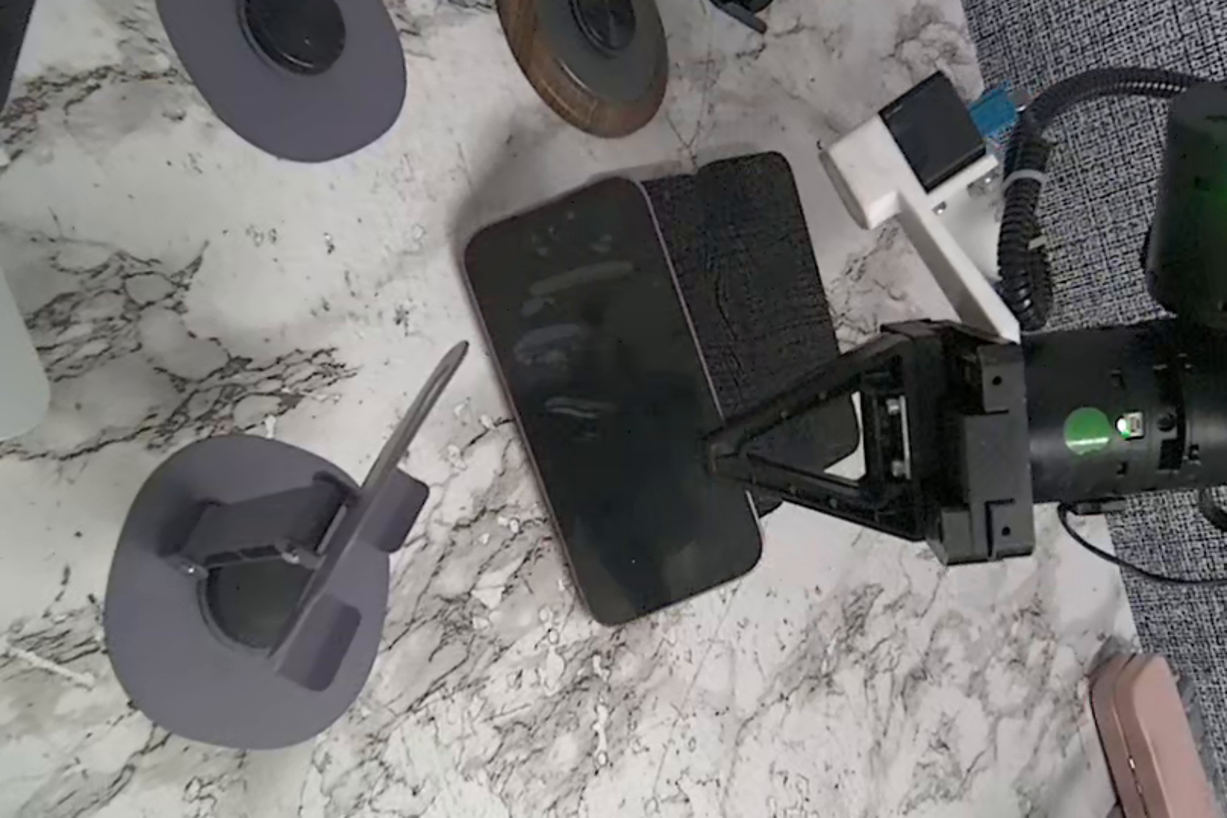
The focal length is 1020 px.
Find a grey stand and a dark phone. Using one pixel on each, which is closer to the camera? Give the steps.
Grey stand: pixel (276, 23), depth ≈ 32.8 cm
Dark phone: pixel (568, 276), depth ≈ 39.2 cm
Comparison: 32.8 < 39.2
Closer to the camera: grey stand
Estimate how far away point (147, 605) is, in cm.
27.5
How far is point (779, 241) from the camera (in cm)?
49.6
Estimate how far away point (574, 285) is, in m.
0.393
